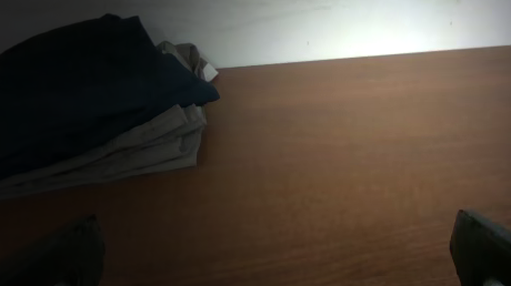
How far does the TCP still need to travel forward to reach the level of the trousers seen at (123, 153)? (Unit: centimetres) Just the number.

25.2

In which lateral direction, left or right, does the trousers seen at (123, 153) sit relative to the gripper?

left

